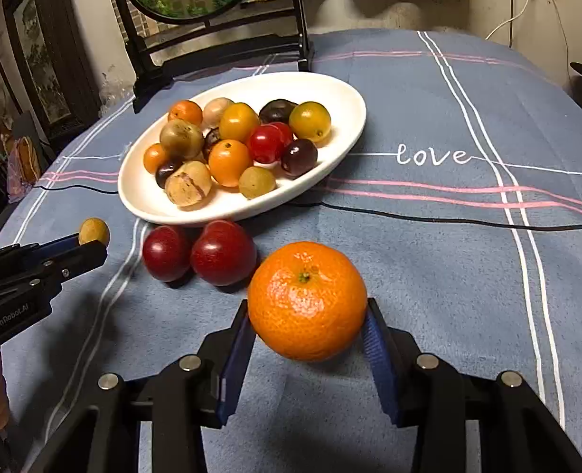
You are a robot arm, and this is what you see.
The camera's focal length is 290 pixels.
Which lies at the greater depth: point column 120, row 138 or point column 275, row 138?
point column 120, row 138

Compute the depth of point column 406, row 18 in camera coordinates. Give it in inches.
~30.8 in

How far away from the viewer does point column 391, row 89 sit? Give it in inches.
~12.2 in

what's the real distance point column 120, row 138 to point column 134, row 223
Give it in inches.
~10.3 in

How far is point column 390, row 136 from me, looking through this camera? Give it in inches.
~9.9 in

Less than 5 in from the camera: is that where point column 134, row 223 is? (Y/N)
N

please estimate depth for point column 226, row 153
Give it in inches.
~8.6 in

